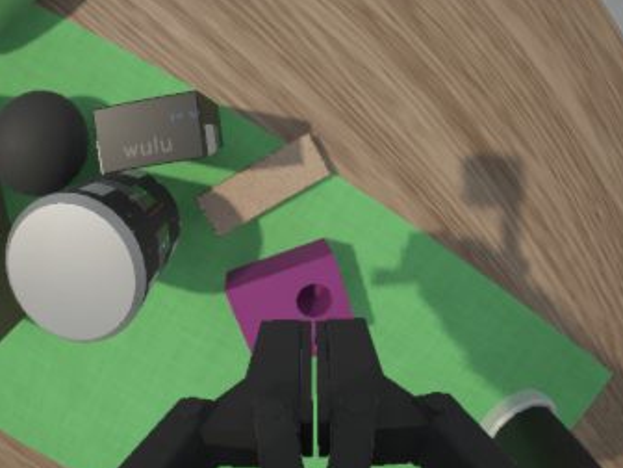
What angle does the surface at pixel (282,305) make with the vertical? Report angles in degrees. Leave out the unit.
90

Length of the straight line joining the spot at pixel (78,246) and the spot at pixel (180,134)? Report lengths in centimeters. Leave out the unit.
6.7

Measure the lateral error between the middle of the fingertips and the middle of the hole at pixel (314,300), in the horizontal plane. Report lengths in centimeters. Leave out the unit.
6.0

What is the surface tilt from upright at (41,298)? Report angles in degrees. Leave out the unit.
90

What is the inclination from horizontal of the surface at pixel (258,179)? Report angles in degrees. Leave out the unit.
0

